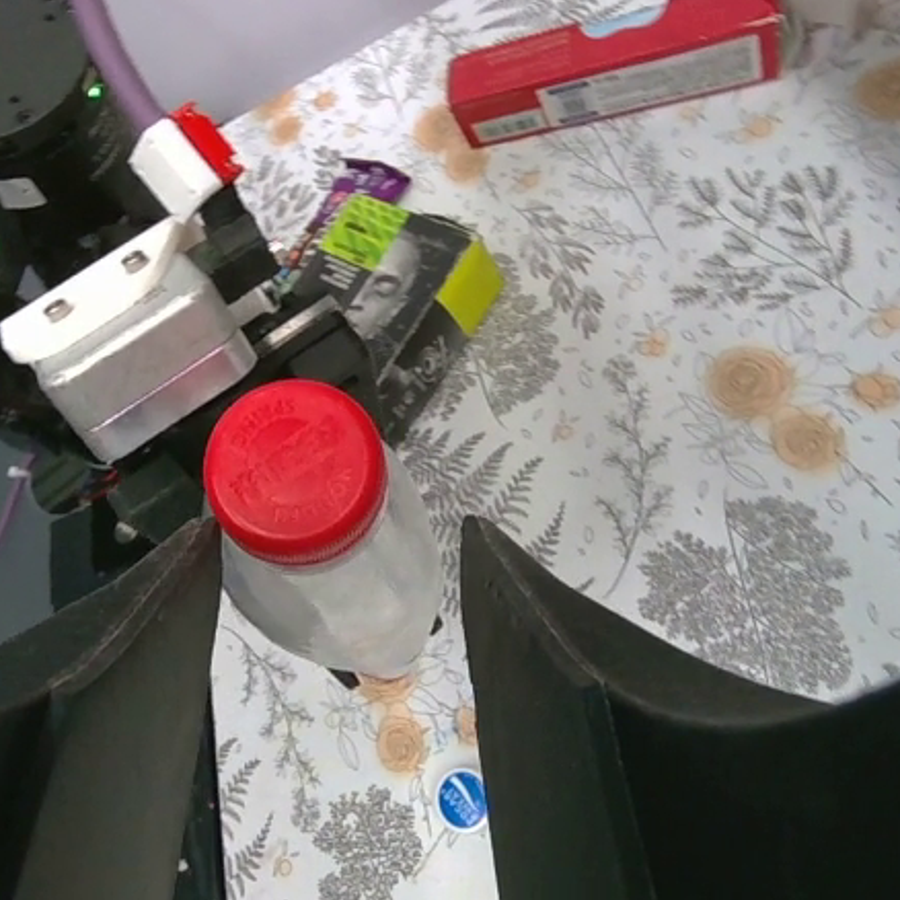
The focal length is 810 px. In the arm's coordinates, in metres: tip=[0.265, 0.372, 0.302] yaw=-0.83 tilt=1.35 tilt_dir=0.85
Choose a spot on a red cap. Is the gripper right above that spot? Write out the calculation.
Red cap: at (294, 473)
Spot straight below the gripper: (340, 536)
Error right in the image ≈ 0.005 m (measured parallel to the ground, though from here the point appears left of the landing spot)
Error up in the image ≈ 0.002 m
Image right, in the arm's axes = (cos(yaw), sin(yaw)) = (cos(-0.83), sin(-0.83)) = (0.675, -0.738)
Image up, in the arm's axes = (-sin(yaw), cos(yaw)) = (0.738, 0.675)
Move = error right * image right + error up * image up = 0.005 * (0.675, -0.738) + 0.002 * (0.738, 0.675) = (0.005, -0.002) m
Target = tip + move = (0.265, 0.372) + (0.005, -0.002) = (0.270, 0.370) m
Length of the move = sqrt(0.005^2 + (-0.002)^2) = 0.005 m
Lined up (within 0.02 m)? 0.005 < 0.02, so yes
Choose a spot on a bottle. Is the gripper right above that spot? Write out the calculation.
Bottle: at (331, 547)
Spot straight below the gripper: (340, 536)
Error right in the image ≈ 0.009 m
Error up in the image ≈ -0.010 m
Image right, in the arm's axes = (cos(yaw), sin(yaw)) = (cos(-0.83), sin(-0.83)) = (0.675, -0.738)
Image up, in the arm's axes = (-sin(yaw), cos(yaw)) = (0.738, 0.675)
Move = error right * image right + error up * image up = 0.009 * (0.675, -0.738) + (-0.010) * (0.738, 0.675) = (-0.001, -0.013) m
Target = tip + move = (0.265, 0.372) + (-0.001, -0.013) = (0.264, 0.359) m
Length of the move = sqrt((-0.001)^2 + (-0.013)^2) = 0.013 m
Lined up (within 0.02 m)? 0.013 < 0.02, so yes
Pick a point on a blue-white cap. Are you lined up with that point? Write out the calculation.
Blue-white cap: at (463, 804)
Spot straight below the gripper: (340, 536)
Error right in the image ≈ -0.072 m (measured parallel to the ground, though from here the point appears right of the landing spot)
Error up in the image ≈ -0.041 m
Image right, in the arm's axes = (cos(yaw), sin(yaw)) = (cos(-0.83), sin(-0.83)) = (0.675, -0.738)
Image up, in the arm's axes = (-sin(yaw), cos(yaw)) = (0.738, 0.675)
Move = error right * image right + error up * image up = -0.072 * (0.675, -0.738) + (-0.041) * (0.738, 0.675) = (-0.079, 0.025) m
Target = tip + move = (0.265, 0.372) + (-0.079, 0.025) = (0.186, 0.397) m
Length of the move = sqrt((-0.079)^2 + 0.025^2) = 0.083 m
Lined up (within 0.02 m)? 0.083 >= 0.02, so no
